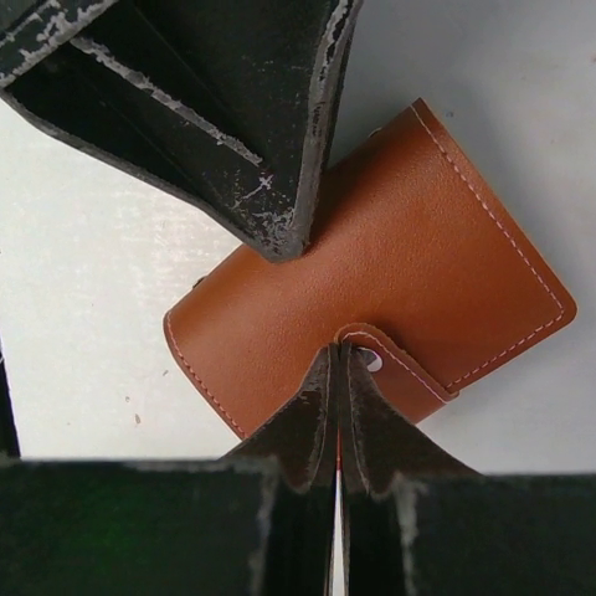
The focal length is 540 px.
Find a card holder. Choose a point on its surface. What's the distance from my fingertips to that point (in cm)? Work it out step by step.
Where the fingertips would meet: at (339, 359), depth ≈ 14.9 cm
Card holder: at (422, 282), depth ≈ 14.3 cm
Forward = object depth - fingertip depth = 14.3 - 14.9 = -0.6 cm
Right of the fingertips ≈ 2.2 cm
Down from the fingertips ≈ -2.1 cm
Total distance = sqrt(forward^2 + right^2 + down^2) = sqrt((-0.6)^2 + 2.2^2 + (-2.1)^2) = 3.1 cm
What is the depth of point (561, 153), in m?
0.153
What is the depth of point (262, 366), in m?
0.158
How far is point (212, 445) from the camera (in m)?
0.204
